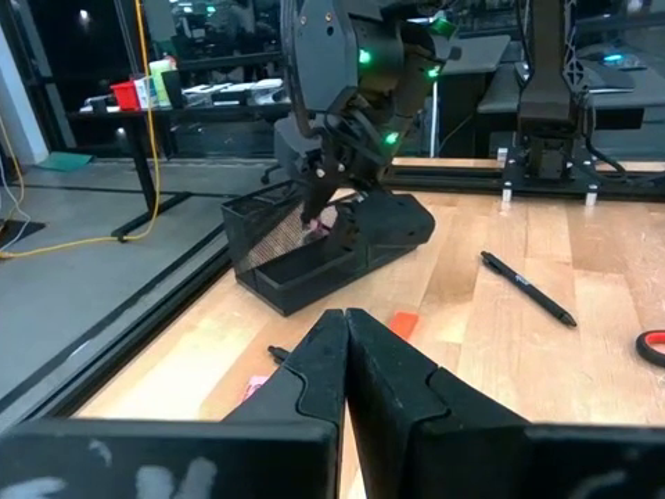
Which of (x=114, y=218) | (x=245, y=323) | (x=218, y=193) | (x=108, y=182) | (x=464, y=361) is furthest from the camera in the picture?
(x=108, y=182)

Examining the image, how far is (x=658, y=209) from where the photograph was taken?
609mm

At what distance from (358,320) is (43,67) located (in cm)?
495.0

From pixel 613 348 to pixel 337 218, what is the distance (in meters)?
0.256

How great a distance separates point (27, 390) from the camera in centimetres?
155.6

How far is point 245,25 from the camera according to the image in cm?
343.5

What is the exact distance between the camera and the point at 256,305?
0.485 metres

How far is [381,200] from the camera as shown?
0.387 meters

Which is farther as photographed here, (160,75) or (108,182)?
(108,182)

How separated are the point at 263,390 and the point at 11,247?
3.311m

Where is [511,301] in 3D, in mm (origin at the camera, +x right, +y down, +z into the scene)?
(177, 52, 460)

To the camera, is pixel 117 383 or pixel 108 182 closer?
pixel 117 383

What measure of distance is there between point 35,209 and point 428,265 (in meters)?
3.677

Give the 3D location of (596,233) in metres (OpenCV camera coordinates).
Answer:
(0.319, -0.019, 0.568)

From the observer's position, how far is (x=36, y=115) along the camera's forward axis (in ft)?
13.470

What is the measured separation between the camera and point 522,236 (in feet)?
1.892

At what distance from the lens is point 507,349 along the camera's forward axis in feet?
1.302

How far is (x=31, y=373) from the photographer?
5.358 ft

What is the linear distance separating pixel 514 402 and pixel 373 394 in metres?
0.308

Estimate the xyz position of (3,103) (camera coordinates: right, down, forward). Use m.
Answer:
(-2.971, -1.325, 3.788)

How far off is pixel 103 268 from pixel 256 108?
122.7 cm

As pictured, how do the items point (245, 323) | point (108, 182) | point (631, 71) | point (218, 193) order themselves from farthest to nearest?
point (108, 182), point (218, 193), point (631, 71), point (245, 323)

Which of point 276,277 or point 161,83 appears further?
point 161,83
